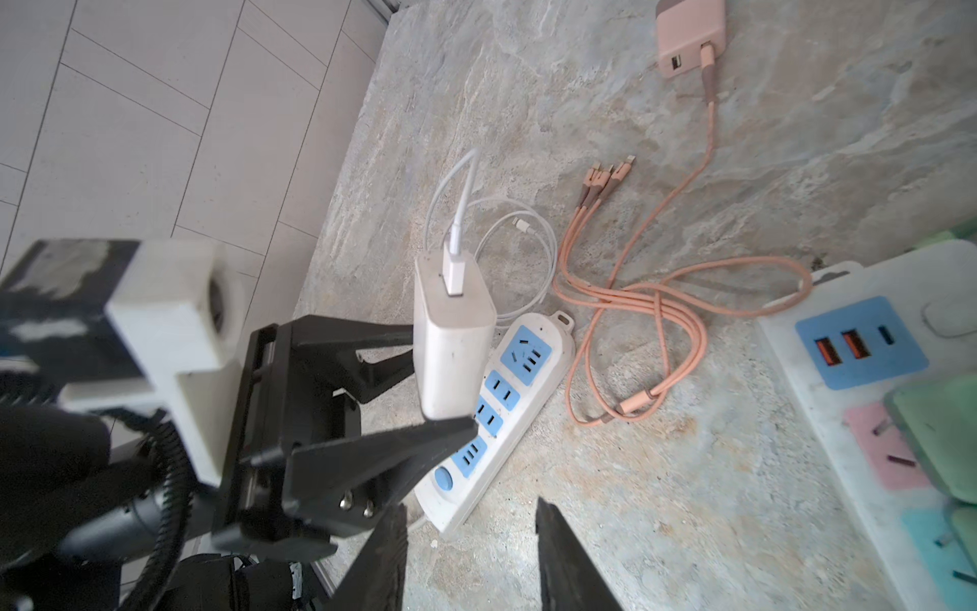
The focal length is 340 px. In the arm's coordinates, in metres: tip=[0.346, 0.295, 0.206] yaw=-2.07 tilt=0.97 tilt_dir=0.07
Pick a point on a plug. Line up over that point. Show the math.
Plug: at (690, 22)
Spot straight below the gripper: (632, 474)
Offset right in the image: about 0.085 m
Offset up in the image: about 0.283 m
Image right, in the arm's axes = (cos(yaw), sin(yaw)) = (cos(-2.07), sin(-2.07)) = (-0.479, -0.878)
Image up, in the arm's axes = (-sin(yaw), cos(yaw)) = (0.878, -0.479)
Move = offset right * image right + offset up * image up = 0.085 * (-0.479, -0.878) + 0.283 * (0.878, -0.479) = (0.208, -0.210) m
New position = tip + move = (0.346, 0.295) + (0.208, -0.210) = (0.554, 0.085) m
Length of the move = sqrt(0.208^2 + (-0.210)^2) = 0.296 m
Already lined up (within 0.02 m)? 0.296 >= 0.02, so no
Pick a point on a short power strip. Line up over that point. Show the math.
Short power strip: at (530, 359)
Spot straight below the gripper: (632, 474)
Offset right in the image: about -0.057 m
Offset up in the image: about 0.077 m
Image right, in the arm's axes = (cos(yaw), sin(yaw)) = (cos(-2.07), sin(-2.07)) = (-0.479, -0.878)
Image up, in the arm's axes = (-sin(yaw), cos(yaw)) = (0.878, -0.479)
Move = offset right * image right + offset up * image up = -0.057 * (-0.479, -0.878) + 0.077 * (0.878, -0.479) = (0.095, 0.013) m
New position = tip + move = (0.346, 0.295) + (0.095, 0.013) = (0.441, 0.308) m
Length of the move = sqrt(0.095^2 + 0.013^2) = 0.096 m
Already lined up (within 0.02 m)? 0.096 >= 0.02, so no
